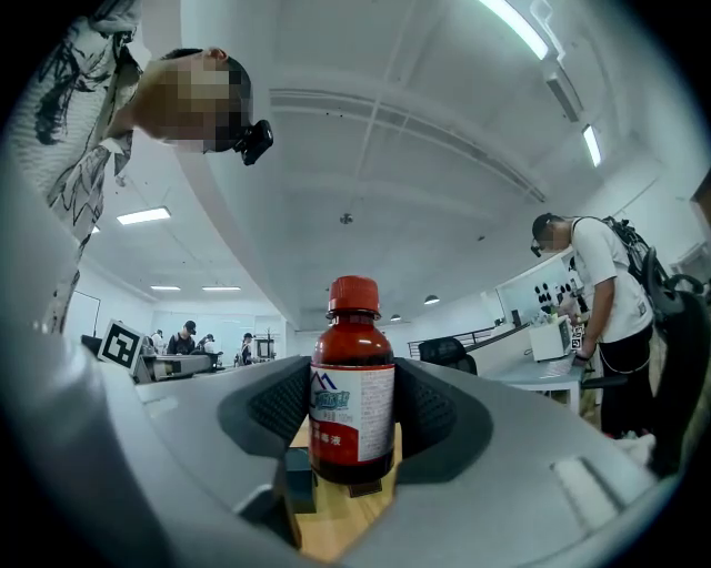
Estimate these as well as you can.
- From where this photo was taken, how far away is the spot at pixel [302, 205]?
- ~286.3 cm
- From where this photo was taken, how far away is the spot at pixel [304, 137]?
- ~174.9 cm
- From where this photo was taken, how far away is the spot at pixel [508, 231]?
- ~376.8 cm
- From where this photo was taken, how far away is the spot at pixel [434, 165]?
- ~228.8 cm
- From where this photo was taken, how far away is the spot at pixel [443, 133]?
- ~165.7 cm
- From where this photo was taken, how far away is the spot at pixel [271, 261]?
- ~243.8 cm
